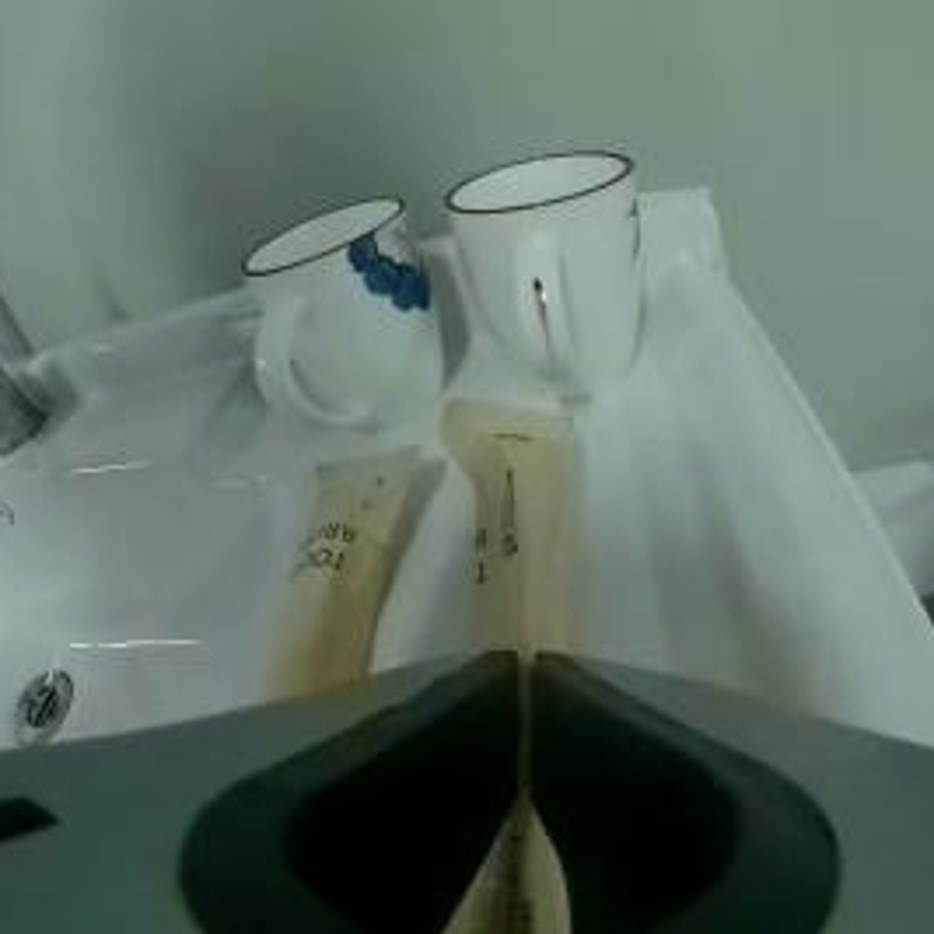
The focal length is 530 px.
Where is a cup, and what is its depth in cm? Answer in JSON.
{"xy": [540, 229], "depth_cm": 18.3}
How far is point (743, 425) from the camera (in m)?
0.187
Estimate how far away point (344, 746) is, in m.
0.068
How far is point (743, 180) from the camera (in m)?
0.393
